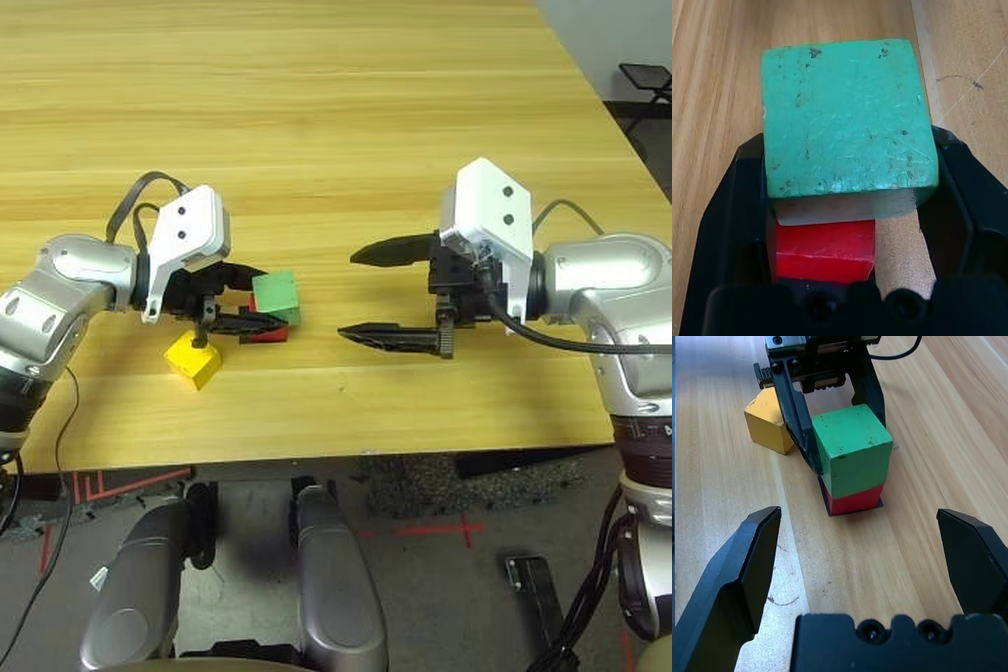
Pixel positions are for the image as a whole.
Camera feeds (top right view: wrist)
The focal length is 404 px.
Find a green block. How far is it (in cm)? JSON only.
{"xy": [849, 118], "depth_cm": 9.6}
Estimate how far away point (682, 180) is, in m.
0.19
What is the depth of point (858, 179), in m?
0.09
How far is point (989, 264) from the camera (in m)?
0.08
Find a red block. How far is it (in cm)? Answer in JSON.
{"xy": [823, 249], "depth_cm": 12.6}
